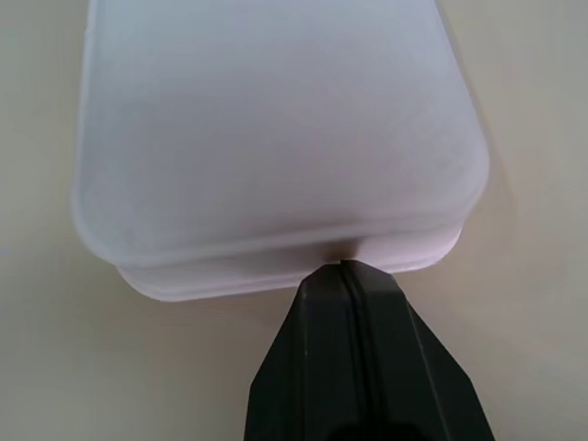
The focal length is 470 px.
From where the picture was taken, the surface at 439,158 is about 8.8 centimeters away.
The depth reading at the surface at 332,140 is 8.7 centimeters.
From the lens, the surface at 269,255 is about 8.6 centimeters away.
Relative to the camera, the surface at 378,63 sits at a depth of 9.5 centimeters.
